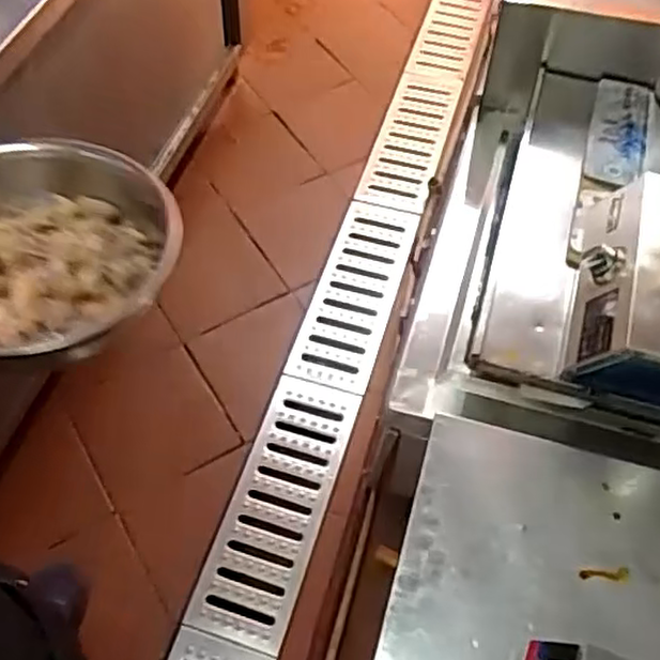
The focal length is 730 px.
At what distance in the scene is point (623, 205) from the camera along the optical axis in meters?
1.053

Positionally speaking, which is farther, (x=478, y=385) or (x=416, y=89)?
(x=416, y=89)

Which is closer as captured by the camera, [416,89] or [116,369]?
[116,369]

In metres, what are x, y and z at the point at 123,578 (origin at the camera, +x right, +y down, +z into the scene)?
(-0.420, 0.503, 1.467)

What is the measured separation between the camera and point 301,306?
72.81 inches

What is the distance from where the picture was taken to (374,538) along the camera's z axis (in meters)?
1.358

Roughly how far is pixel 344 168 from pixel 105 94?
29.01 inches

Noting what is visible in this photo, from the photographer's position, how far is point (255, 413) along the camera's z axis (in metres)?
1.683

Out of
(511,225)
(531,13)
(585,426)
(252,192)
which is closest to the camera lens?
(585,426)

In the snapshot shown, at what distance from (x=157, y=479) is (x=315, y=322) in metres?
0.548

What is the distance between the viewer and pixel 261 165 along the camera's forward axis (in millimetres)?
2086

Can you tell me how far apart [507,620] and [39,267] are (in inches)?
25.95

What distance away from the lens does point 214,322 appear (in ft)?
5.865

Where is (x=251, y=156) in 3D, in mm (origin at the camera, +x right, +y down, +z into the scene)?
(-228, -505, 2104)

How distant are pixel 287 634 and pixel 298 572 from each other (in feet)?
0.394

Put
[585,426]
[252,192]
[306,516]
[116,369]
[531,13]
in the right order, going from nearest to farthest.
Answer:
[585,426] → [531,13] → [306,516] → [116,369] → [252,192]

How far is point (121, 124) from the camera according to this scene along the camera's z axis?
1.643 meters

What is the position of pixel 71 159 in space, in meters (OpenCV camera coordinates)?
(-0.312, -0.205, 0.864)

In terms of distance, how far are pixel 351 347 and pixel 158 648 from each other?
2.599 feet

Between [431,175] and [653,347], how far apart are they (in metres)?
1.287

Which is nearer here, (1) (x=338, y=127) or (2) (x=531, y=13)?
(2) (x=531, y=13)

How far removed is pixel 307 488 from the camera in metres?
1.589

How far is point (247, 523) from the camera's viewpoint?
1.542 metres
